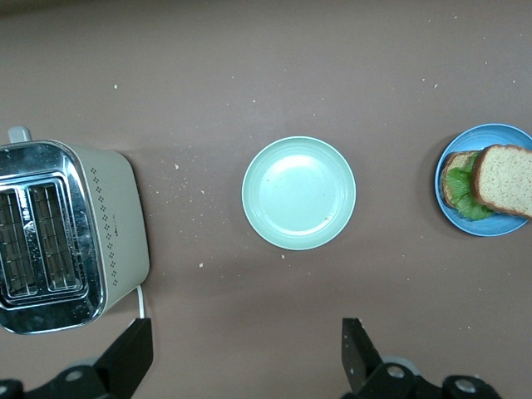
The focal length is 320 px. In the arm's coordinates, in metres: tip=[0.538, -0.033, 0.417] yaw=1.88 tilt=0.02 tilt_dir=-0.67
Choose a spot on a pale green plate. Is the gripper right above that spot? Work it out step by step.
Pale green plate: pixel (298, 187)
Going straight down, the gripper lands at: (267, 214)
Error right in the picture ≈ 0.055 m
Error up in the picture ≈ 0.048 m
Picture right, in the arm's axes = (cos(yaw), sin(yaw)) = (cos(1.88), sin(1.88)) = (-0.304, 0.953)
Picture up, in the arm's axes = (-sin(yaw), cos(yaw)) = (-0.953, -0.304)
Move = error right × picture right + error up × picture up = 0.055 × (-0.304, 0.953) + 0.048 × (-0.953, -0.304) = (-0.062, 0.038) m
New position = tip + move = (0.538, -0.033) + (-0.062, 0.038) = (0.476, 0.005) m
Length of the move = √((-0.062)² + 0.038²) = 0.073 m
Lined up (within 0.02 m)? 0.073 ≥ 0.02, so no
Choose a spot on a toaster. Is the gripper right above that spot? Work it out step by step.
Toaster: pixel (75, 244)
Going straight down, the gripper lands at: (267, 214)
Error right in the picture ≈ -0.240 m
Error up in the picture ≈ -0.009 m
Picture right, in the arm's axes = (cos(yaw), sin(yaw)) = (cos(1.88), sin(1.88)) = (-0.304, 0.953)
Picture up, in the arm's axes = (-sin(yaw), cos(yaw)) = (-0.953, -0.304)
Move = error right × picture right + error up × picture up = -0.240 × (-0.304, 0.953) + (-0.009) × (-0.953, -0.304) = (0.082, -0.226) m
New position = tip + move = (0.538, -0.033) + (0.082, -0.226) = (0.620, -0.259) m
Length of the move = √(0.082² + (-0.226)²) = 0.240 m
Lined up (within 0.02 m)? 0.240 ≥ 0.02, so no
